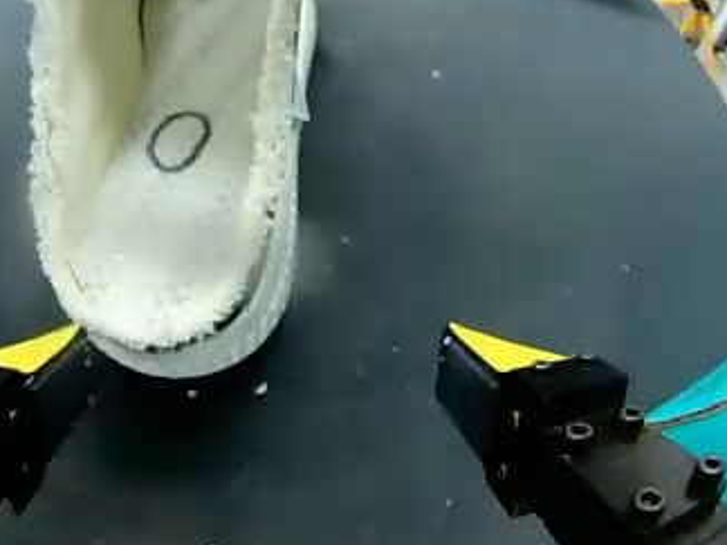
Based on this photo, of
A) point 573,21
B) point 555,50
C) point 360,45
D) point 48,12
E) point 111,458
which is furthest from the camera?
point 573,21

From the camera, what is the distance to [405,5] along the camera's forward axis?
0.252 metres

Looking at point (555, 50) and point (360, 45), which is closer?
point (360, 45)

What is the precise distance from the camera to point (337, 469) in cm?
14.6

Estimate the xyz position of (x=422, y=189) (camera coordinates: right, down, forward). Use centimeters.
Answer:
(2.5, -3.4, 19.6)

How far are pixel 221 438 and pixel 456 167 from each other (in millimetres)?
146

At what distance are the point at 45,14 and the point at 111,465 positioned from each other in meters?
0.141

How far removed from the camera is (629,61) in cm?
28.9

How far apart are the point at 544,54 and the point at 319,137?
170 millimetres

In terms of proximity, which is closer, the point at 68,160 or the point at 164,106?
the point at 68,160

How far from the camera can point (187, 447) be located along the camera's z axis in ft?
0.452

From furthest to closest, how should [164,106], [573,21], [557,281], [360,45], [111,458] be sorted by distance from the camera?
[573,21] → [360,45] → [557,281] → [164,106] → [111,458]

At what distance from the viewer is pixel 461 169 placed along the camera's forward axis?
0.206m

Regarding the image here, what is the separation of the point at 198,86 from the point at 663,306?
0.796 ft

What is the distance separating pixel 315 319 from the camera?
164mm

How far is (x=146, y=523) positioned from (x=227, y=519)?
0.084 ft

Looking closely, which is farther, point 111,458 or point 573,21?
point 573,21

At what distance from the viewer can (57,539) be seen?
11.3 cm

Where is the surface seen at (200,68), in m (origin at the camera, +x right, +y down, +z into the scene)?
(-0.070, -0.088, 0.183)

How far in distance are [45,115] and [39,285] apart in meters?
0.068

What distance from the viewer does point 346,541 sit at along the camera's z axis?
0.138 meters

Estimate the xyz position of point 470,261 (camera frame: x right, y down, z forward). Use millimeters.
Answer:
(43, -3, 188)

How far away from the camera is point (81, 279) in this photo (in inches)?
4.40
